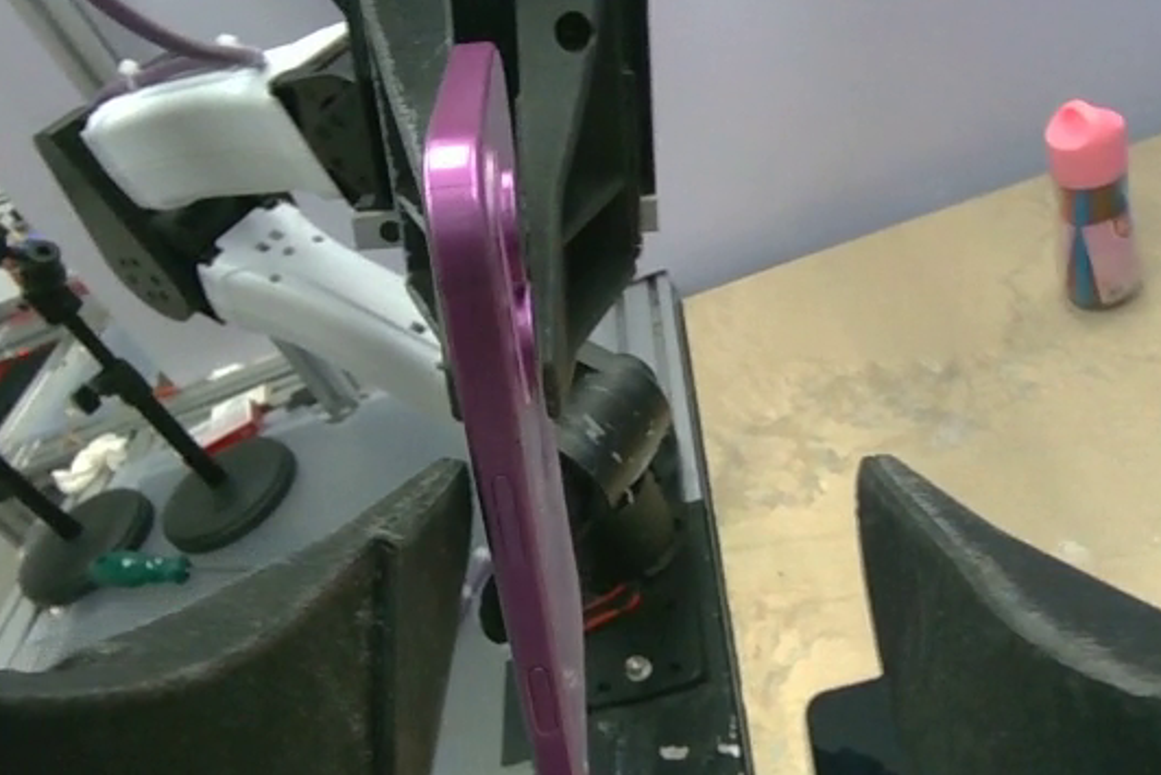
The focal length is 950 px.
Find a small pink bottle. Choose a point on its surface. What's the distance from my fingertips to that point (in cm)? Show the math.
Where the fingertips would meet: pixel (664, 472), depth ≈ 15.0 cm
Small pink bottle: pixel (1090, 204), depth ≈ 54.7 cm
Forward = object depth − fingertip depth = 54.7 − 15.0 = 39.7 cm
Right of the fingertips ≈ 24.2 cm
Down from the fingertips ≈ -11.5 cm
Straight-line distance = √(forward² + right² + down²) = √(39.7² + 24.2² + (-11.5)²) = 47.9 cm
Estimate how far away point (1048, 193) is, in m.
0.704
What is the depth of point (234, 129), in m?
0.413
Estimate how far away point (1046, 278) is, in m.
0.637
